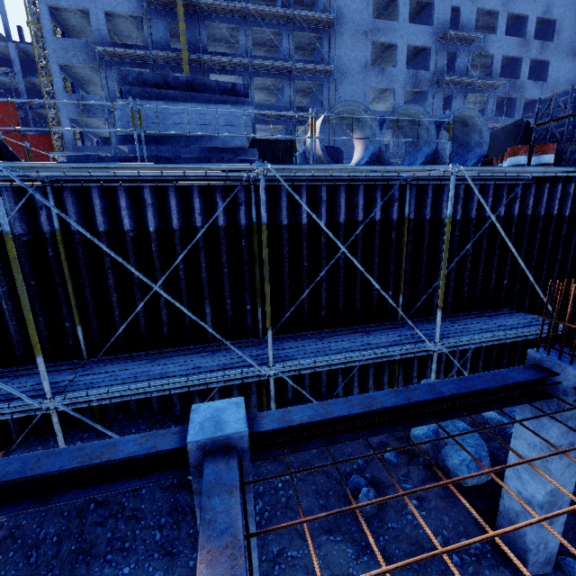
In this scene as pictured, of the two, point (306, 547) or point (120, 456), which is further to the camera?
point (306, 547)

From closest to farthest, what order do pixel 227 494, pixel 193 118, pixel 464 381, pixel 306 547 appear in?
pixel 227 494 → pixel 464 381 → pixel 306 547 → pixel 193 118

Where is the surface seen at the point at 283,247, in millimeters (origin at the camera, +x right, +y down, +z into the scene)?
(-100, -992, 7133)

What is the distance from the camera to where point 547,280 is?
9.52 m

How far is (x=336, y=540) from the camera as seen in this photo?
516 cm

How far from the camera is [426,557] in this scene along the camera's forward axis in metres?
2.04

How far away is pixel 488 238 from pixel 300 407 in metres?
8.32

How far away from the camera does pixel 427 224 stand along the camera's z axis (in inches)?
311

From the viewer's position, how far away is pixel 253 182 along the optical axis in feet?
21.3

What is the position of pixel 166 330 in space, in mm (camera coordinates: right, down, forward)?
(-2914, 1029, 6934)

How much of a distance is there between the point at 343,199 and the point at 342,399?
16.8ft

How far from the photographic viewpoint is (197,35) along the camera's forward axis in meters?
25.3

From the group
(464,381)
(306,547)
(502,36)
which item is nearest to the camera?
(464,381)

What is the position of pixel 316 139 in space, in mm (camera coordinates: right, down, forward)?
(731, -3815, 7422)

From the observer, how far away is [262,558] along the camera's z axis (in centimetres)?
493

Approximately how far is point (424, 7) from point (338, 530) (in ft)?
148

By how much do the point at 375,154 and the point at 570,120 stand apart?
7.22m

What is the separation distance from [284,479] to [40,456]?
15.3ft

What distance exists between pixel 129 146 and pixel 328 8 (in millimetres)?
30040

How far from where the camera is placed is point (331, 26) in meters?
27.6

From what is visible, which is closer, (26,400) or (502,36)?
(26,400)

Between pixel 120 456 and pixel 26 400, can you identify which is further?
pixel 26 400

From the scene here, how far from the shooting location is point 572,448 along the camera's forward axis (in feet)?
9.61
